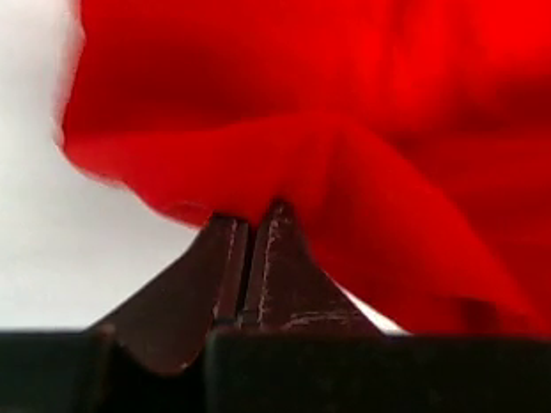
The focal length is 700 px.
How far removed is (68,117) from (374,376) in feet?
0.751

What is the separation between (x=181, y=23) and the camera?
23.3 cm

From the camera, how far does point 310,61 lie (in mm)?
247

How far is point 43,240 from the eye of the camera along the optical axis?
0.905 feet

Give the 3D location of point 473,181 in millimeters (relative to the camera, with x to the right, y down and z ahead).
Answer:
(68, -9, 238)

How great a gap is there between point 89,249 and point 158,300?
200mm

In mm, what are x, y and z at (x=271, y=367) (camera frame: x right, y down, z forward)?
(0, 8, 34)

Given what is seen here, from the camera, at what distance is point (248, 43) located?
0.240 m

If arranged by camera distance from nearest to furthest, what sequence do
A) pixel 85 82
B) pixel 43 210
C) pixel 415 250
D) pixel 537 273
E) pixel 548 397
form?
pixel 548 397 → pixel 415 250 → pixel 537 273 → pixel 85 82 → pixel 43 210

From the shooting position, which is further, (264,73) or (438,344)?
(264,73)

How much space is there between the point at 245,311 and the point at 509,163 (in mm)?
172

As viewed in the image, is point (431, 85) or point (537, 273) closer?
point (537, 273)

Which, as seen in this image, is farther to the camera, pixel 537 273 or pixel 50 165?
pixel 50 165

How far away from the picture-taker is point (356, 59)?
250 mm

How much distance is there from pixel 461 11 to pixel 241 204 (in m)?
0.148

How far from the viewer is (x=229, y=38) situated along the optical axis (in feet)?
0.780

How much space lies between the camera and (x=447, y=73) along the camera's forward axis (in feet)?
0.847

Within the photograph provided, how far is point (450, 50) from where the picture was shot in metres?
0.254

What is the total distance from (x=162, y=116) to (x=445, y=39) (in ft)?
0.352

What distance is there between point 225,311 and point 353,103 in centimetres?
18.0

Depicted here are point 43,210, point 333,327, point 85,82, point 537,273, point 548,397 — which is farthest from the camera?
point 43,210

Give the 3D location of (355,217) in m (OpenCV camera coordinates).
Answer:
(0.020, 0.002, 0.171)

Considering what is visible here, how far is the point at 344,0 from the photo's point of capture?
23.9cm
